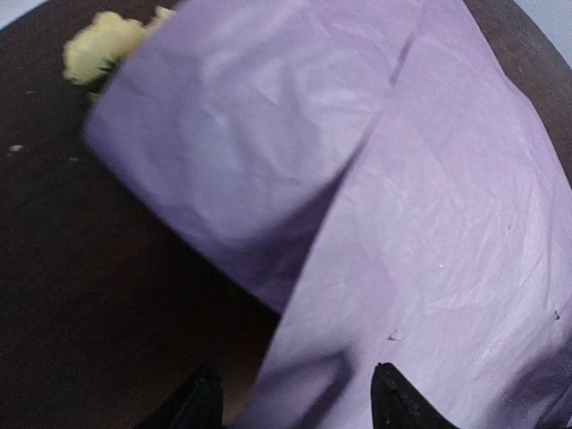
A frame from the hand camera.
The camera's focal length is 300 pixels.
[request] Please compare the surface at (258, 81) and the surface at (510, 130) and say which is nearer to the camera.
Options: the surface at (510, 130) | the surface at (258, 81)
[reply] the surface at (258, 81)
[request] How far off is the surface at (207, 110) from whoever took this picture?
Options: 10cm | 15cm
[reply] 10cm
[request] I'm checking: the surface at (374, 229) further than 6cm from the camera?
Options: Yes | No
[reply] Yes
